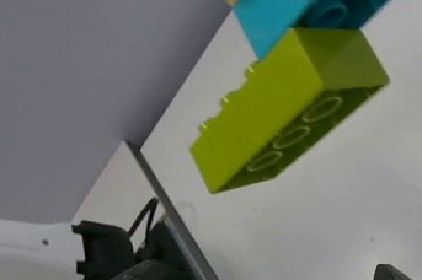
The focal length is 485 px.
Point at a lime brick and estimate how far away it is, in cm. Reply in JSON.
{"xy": [292, 104], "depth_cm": 13.1}
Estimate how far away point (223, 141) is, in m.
0.16
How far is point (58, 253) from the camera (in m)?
0.46
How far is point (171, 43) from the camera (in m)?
0.72
